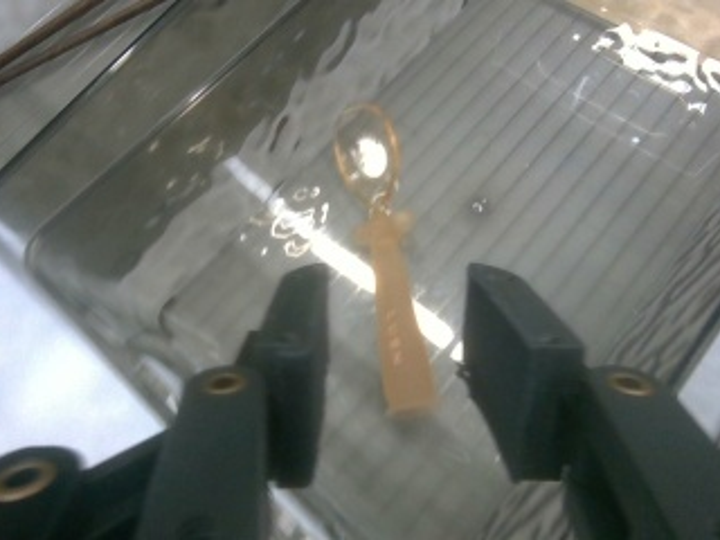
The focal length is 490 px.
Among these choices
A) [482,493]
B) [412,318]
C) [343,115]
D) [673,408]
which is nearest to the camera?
[673,408]

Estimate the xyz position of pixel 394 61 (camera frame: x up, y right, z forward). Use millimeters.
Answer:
(99, 17, 233)

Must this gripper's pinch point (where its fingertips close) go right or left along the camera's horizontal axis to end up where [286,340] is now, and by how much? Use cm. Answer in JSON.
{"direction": "left", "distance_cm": 1.8}

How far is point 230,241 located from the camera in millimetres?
214

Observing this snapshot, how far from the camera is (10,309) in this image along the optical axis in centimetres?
21.4

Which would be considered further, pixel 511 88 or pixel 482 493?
pixel 511 88

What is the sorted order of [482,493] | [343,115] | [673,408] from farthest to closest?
[343,115] > [482,493] > [673,408]

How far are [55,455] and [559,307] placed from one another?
0.585ft

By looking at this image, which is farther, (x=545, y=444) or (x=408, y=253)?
(x=408, y=253)

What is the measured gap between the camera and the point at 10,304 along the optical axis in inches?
8.47

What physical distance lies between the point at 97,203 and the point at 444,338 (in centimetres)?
13.1

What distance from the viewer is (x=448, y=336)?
0.634 feet

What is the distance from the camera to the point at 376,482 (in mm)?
177

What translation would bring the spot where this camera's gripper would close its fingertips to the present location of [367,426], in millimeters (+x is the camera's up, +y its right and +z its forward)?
(-52, -4, 71)

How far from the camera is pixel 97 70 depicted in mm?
256

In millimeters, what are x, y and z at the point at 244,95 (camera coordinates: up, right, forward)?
(60, -40, 168)

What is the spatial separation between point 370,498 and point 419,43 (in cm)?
20.6

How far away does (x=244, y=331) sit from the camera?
7.89 inches

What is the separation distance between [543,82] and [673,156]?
6.6cm

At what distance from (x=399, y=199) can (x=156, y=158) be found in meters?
0.102

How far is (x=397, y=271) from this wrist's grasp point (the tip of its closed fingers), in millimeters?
90

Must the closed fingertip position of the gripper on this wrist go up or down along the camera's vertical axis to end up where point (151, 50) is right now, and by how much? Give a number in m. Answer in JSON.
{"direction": "up", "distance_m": 0.082}

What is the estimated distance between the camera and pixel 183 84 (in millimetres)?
184

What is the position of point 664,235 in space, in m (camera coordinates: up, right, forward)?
(0.014, 0.125, 0.201)

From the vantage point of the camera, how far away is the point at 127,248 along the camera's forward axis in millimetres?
169

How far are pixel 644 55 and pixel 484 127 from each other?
0.284 ft

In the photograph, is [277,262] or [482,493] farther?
[277,262]
